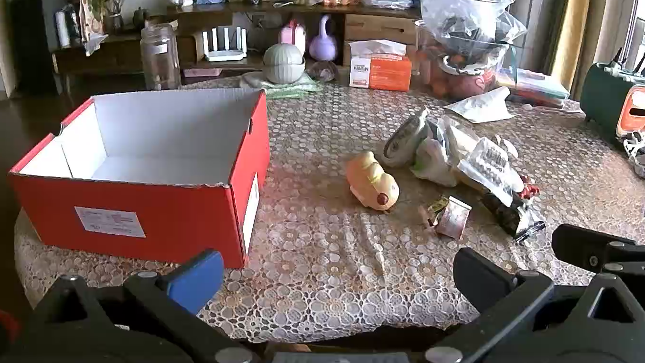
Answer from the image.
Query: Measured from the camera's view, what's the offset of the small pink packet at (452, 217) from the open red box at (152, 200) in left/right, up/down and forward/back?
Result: right 29.7 cm, down 2.8 cm, forward 10.2 cm
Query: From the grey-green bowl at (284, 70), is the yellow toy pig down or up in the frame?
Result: down
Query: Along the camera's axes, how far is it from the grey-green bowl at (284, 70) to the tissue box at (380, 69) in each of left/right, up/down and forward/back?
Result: right 20.3 cm, up 0.7 cm, forward 2.1 cm
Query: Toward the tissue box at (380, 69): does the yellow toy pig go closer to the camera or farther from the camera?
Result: farther
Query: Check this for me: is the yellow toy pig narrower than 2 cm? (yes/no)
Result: no
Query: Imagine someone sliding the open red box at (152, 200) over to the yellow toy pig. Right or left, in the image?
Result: right
